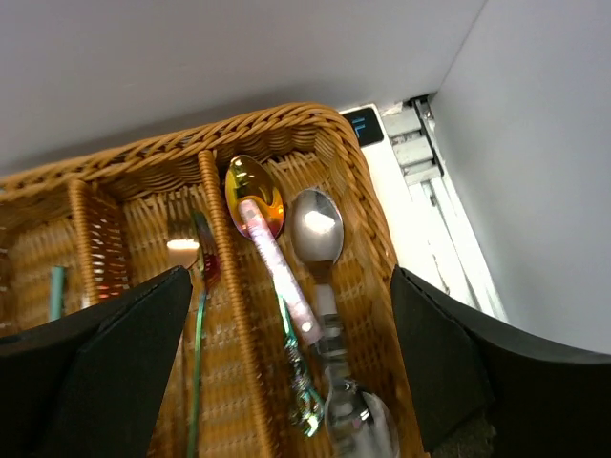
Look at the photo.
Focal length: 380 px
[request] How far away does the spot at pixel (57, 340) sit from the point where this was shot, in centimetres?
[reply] 7.6 centimetres.
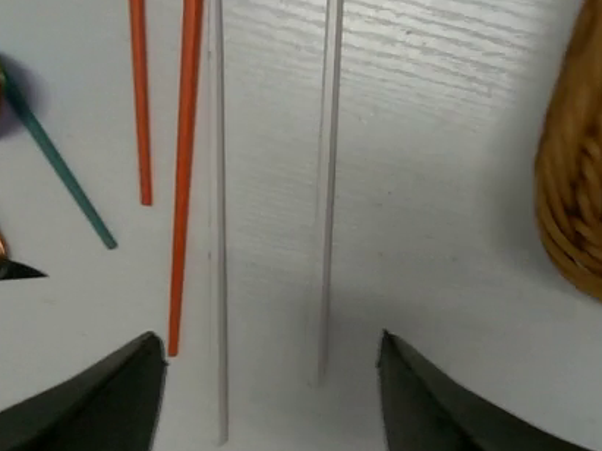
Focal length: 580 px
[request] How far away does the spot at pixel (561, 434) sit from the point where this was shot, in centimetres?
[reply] 24.9 centimetres.
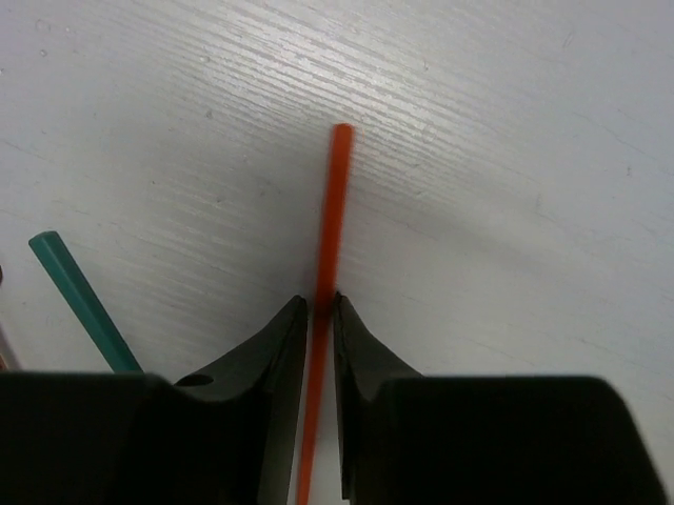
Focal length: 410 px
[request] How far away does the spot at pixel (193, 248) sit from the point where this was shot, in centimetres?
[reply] 14.1 centimetres.
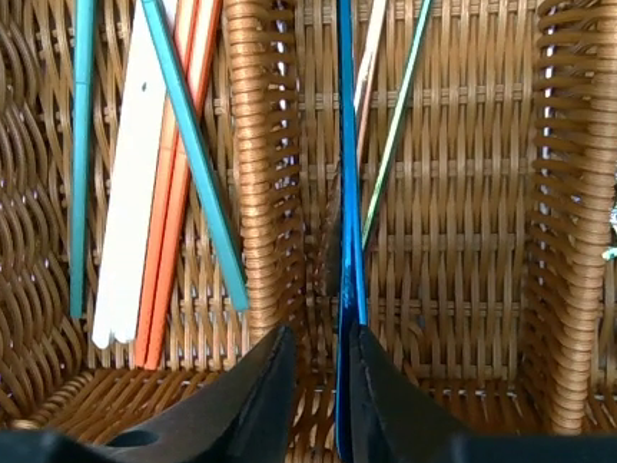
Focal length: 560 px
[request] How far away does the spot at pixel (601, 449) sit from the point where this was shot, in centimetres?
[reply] 3.1 centimetres.
